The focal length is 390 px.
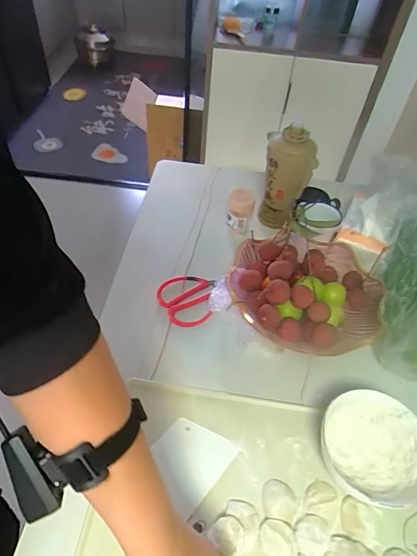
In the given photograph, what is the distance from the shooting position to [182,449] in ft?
1.642

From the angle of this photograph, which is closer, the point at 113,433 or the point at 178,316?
the point at 113,433

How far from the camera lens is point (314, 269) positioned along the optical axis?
61.7 centimetres

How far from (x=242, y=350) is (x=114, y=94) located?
2.206m

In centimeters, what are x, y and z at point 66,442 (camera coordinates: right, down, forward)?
(-10.7, 12.4, 29.5)

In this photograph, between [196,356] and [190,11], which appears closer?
[196,356]

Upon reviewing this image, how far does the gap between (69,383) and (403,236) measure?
1.915 ft

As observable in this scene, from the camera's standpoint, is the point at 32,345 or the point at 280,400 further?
the point at 280,400

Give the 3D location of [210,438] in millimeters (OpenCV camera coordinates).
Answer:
(2, 211, 516)

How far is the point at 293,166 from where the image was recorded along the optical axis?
0.669 metres

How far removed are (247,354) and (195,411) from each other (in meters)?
0.124

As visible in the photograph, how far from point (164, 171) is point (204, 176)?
0.098 metres

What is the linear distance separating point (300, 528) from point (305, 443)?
0.100m

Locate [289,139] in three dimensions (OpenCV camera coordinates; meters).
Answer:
(0.136, -0.232, 0.654)

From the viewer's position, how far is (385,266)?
656mm

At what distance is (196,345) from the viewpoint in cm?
61.6

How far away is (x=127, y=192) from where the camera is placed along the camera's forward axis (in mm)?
1858

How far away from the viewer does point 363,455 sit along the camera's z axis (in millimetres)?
505

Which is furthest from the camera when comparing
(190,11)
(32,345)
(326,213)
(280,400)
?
(190,11)

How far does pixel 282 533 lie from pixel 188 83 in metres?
2.235

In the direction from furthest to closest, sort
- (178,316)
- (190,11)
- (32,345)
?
(190,11) > (178,316) > (32,345)

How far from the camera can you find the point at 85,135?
214.0 centimetres

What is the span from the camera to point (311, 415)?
54.3 centimetres
